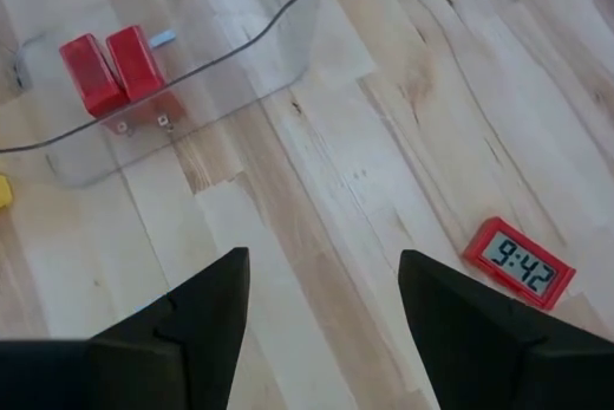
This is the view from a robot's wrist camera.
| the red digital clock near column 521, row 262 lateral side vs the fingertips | right |
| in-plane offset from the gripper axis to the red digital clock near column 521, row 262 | 0.150 m to the right, 0.078 m down |
